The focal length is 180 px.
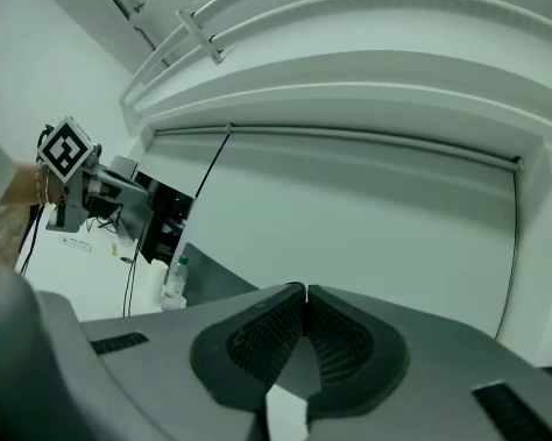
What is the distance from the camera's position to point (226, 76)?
3.289 ft

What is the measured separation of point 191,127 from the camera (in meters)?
1.569

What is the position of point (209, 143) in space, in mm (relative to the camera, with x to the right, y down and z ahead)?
(-564, -611, 1354)

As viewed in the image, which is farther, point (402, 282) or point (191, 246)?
point (191, 246)

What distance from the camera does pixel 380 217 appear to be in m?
0.612

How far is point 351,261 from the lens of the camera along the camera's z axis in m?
0.631

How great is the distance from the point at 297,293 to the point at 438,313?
69.6cm

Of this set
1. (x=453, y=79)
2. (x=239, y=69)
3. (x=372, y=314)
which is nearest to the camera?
(x=372, y=314)

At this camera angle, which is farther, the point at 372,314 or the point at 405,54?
the point at 405,54

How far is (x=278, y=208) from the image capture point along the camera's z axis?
85.0cm

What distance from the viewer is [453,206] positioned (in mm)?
470

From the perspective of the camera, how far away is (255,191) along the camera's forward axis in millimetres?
949

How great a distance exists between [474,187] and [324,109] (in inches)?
30.10

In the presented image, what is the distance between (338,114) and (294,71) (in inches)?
15.09

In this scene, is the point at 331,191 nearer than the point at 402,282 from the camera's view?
No

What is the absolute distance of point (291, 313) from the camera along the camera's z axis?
102 mm

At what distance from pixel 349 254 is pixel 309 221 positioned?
8.75 inches

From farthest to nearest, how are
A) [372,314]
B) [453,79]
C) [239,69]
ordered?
[239,69], [453,79], [372,314]

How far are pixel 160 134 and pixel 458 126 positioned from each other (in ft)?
9.673

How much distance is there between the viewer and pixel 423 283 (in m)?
0.482

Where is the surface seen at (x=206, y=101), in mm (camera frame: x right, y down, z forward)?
(-583, -911, 1204)

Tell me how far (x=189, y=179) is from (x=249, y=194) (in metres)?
0.676

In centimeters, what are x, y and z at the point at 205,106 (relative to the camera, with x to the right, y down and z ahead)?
(-57.1, -84.8, 117.9)
